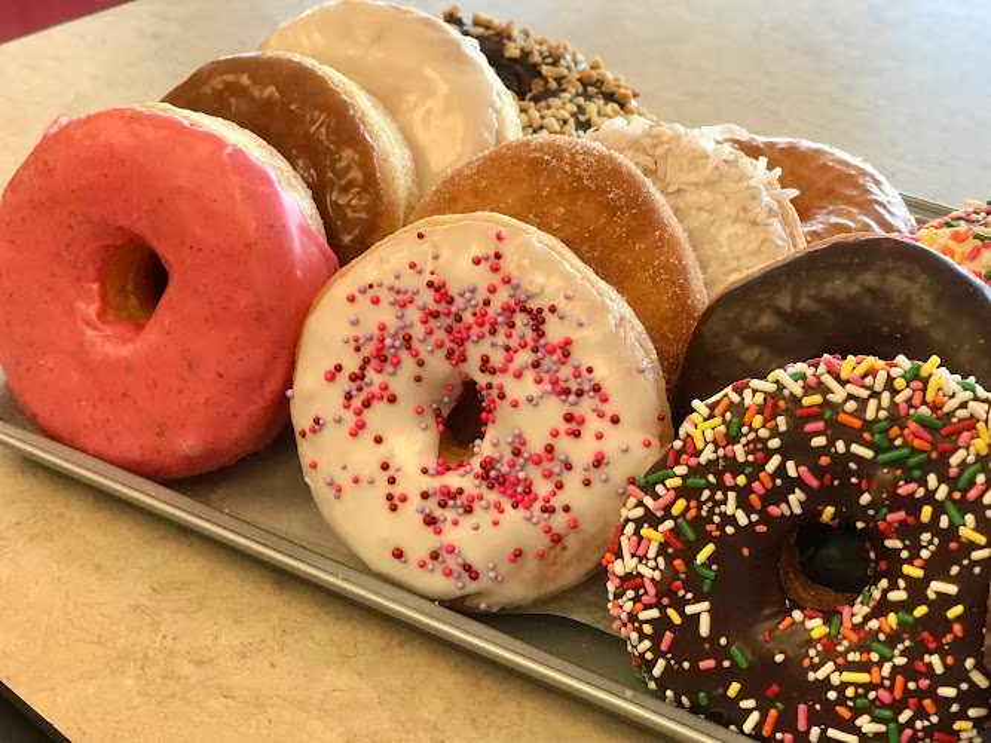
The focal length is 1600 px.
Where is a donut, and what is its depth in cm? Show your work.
Location: (502, 381)
Edges: (437, 217), (511, 604)
Apparent size = √((511 - 437)² + (604 - 217)²) = 394 px
Actual size ≈ 9.3 cm
Depth = focal length × actual size / apparent size = 1600 × 9.3 / 394 = 37.8 cm
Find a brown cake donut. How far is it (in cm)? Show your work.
Location: (590, 223)
Edges: (486, 152), (703, 303)
Apparent size = √((703 - 486)² + (303 - 152)²) = 264 px
Actual size ≈ 6.7 cm
Depth = focal length × actual size / apparent size = 1600 × 6.7 / 264 = 40.6 cm
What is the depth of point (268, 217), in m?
0.397
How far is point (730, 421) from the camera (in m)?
0.339
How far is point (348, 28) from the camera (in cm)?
48.1
